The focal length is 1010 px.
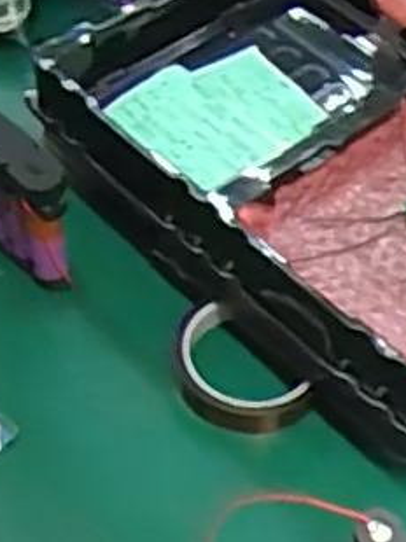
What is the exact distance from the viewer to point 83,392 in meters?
0.606

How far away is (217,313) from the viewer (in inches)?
25.16

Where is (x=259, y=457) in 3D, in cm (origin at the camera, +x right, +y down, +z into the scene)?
(3.3, 10.7, 56.9)

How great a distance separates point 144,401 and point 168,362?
0.030 meters

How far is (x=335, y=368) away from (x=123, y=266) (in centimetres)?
18.8

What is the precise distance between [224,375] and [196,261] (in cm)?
7.3

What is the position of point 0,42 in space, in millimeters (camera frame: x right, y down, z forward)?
(-160, -179, 830)

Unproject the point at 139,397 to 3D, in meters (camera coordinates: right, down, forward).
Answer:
(-0.038, 0.076, 0.601)

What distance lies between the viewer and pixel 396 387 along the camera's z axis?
1.726 ft

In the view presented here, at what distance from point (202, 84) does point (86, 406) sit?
24.9 cm

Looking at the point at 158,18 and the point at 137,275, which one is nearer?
the point at 137,275

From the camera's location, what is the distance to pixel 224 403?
1.940 ft

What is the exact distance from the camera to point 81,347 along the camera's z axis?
63.3 centimetres

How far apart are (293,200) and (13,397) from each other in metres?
0.208

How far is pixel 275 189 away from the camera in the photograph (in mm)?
617

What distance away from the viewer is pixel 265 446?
57.9 cm

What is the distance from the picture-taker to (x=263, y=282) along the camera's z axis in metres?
0.580

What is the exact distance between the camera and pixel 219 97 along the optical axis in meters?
0.709

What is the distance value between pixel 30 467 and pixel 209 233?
0.174 meters

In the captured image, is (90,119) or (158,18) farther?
(158,18)
